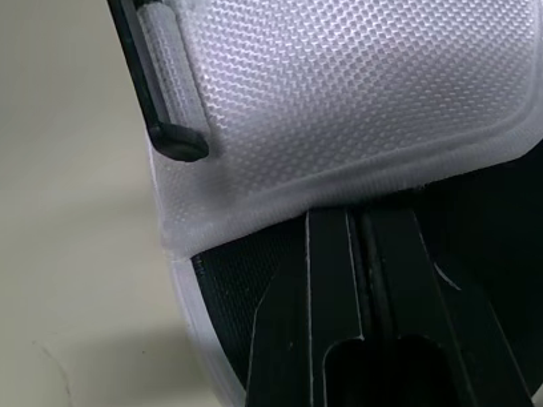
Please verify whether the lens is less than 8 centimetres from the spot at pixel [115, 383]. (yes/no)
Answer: no
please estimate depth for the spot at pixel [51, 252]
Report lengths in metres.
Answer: 0.120 metres
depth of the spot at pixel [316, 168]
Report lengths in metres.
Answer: 0.086 metres
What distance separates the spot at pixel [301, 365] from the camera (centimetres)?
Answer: 6.3 centimetres
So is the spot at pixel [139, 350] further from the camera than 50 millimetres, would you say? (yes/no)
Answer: yes
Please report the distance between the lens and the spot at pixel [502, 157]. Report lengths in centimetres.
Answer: 9.0 centimetres
